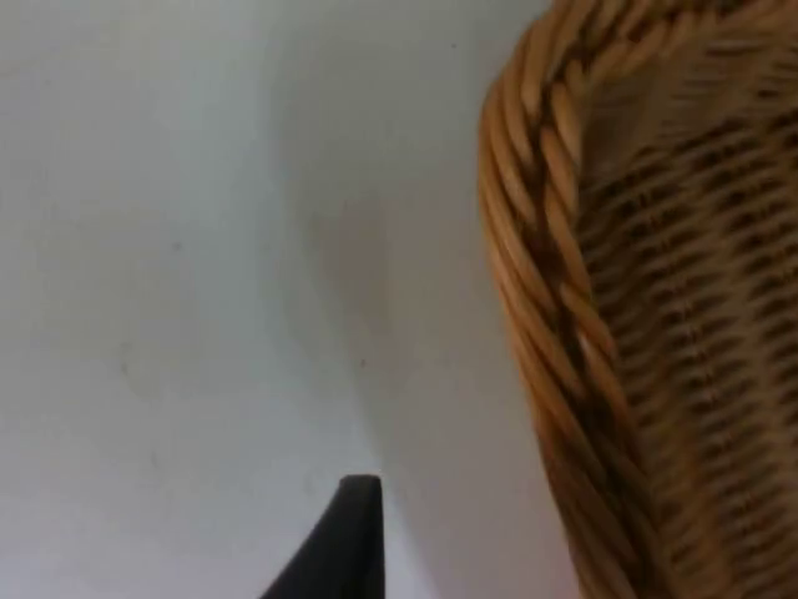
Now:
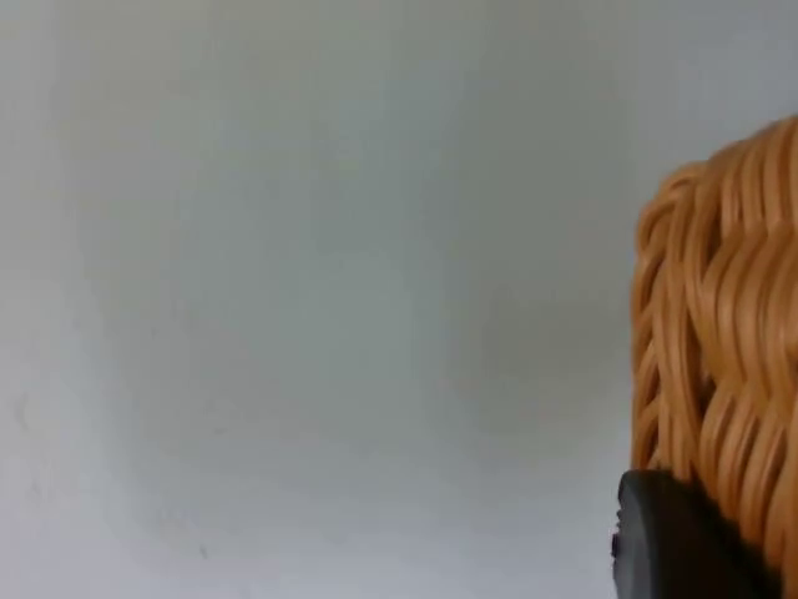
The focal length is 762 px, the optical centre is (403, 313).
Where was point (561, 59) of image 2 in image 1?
out of view
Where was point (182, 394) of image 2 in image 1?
[332, 312]
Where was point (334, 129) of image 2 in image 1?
out of view
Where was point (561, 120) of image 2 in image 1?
out of view
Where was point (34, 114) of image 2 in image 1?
out of view
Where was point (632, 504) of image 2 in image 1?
on the gripper
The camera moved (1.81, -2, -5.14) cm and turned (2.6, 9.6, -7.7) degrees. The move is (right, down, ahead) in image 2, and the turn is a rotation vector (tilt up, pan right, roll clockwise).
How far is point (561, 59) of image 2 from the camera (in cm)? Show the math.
Same point in image 1: out of view, so can't triangulate
Estimated depth ≈ 25.8 cm
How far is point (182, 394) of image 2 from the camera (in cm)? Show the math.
Same point in image 1: (332, 312)
Lens distortion: small
Without the rotation = (332, 312) rotated by (-2.6, -9.6, 7.7) degrees = (199, 328)
Parallax in y = 328 − 394 = -66 px
Pixels from centre = 328 − 313 = 15 px
Depth = (focal length × move down − pixels from centre × move ahead) ÷ parallax = (762 × (-2) − 15 × (-5.14)) ÷ (-66) = (-1524 − (-77.1)) ÷ (-66) = -1446.9 ÷ (-66) = 21.9 cm
